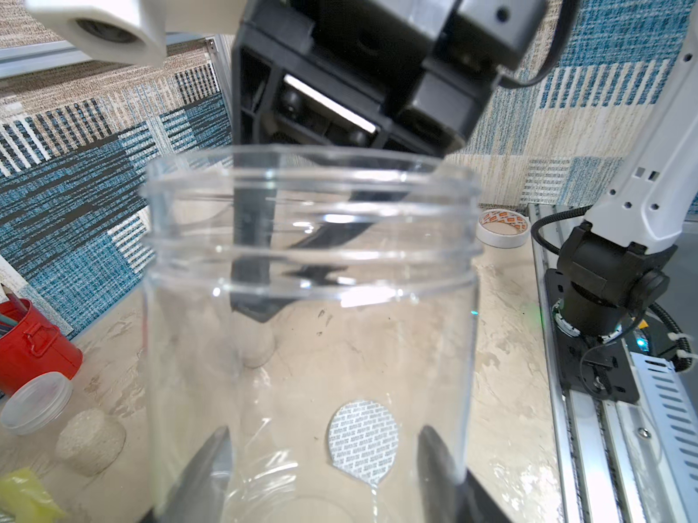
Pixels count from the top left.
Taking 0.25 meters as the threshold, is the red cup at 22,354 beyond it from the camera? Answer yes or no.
yes

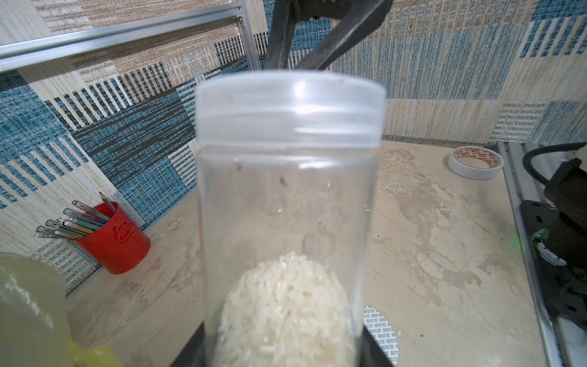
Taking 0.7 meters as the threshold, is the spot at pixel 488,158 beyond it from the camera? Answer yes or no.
no

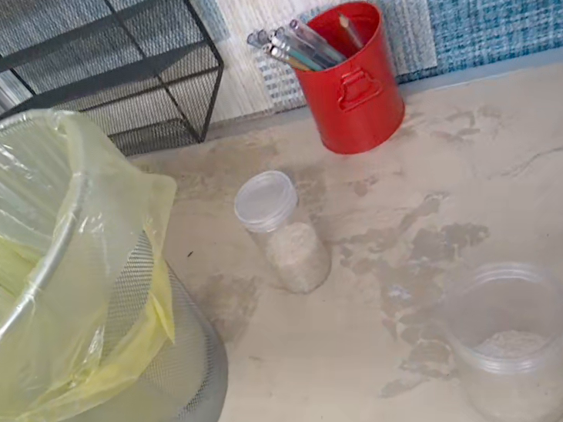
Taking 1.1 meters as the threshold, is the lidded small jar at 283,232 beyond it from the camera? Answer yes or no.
no

